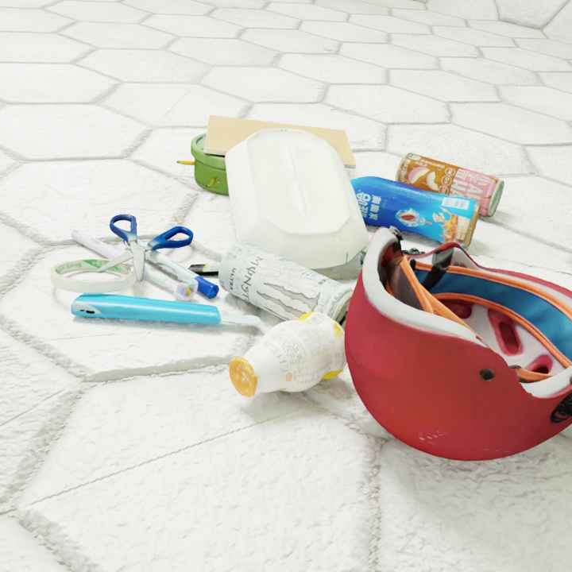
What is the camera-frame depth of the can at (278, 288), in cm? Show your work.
Edge pixels: (220, 262), (345, 314)
True size parallel to the image plane ≈ 13.9 cm
Size in the image = √((345 − 220)² + (314 − 262)²) = 135 px
Focal length ≈ 730 px
Depth = focal length × true size ÷ size in the image = 730 × 13.9 ÷ 135 = 75.2 cm
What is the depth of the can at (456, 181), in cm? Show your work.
Edge pixels: (398, 166), (499, 200)
True size parallel to the image plane ≈ 15.3 cm
Size in the image = √((499 − 398)² + (200 − 166)²) = 107 px
Depth = focal length × true size ÷ size in the image = 730 × 15.3 ÷ 107 = 104.4 cm
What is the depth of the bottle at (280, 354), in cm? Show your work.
Edge pixels: (232, 383), (343, 332)
True size parallel to the image plane ≈ 10.9 cm
Size in the image = √((343 − 232)² + (383 − 332)²) = 122 px
Depth = focal length × true size ÷ size in the image = 730 × 10.9 ÷ 122 = 65.2 cm
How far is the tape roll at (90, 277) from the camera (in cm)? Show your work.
Edge pixels: (50, 276), (135, 276)
True size parallel to the image plane ≈ 8.8 cm
Size in the image = 135 − 50 = 85 px
Depth = focal length × true size ÷ size in the image = 730 × 8.8 ÷ 85 = 75.6 cm
